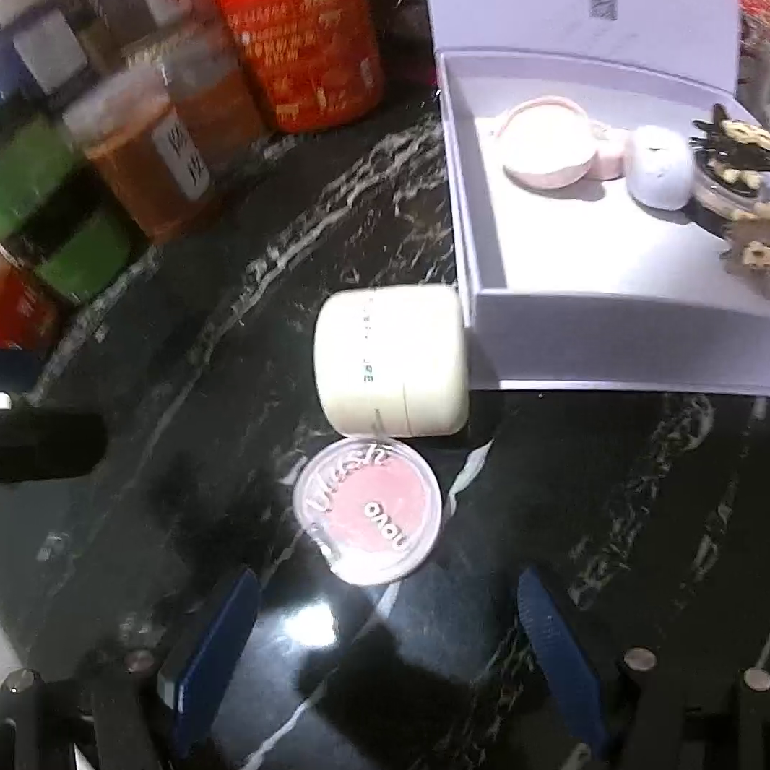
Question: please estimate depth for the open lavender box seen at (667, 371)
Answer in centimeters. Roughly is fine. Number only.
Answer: 14

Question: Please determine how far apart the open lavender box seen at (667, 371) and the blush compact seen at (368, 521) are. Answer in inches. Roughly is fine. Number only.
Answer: 5

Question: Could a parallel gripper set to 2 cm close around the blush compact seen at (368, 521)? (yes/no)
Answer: no

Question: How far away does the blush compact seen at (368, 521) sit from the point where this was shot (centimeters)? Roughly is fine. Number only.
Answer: 14

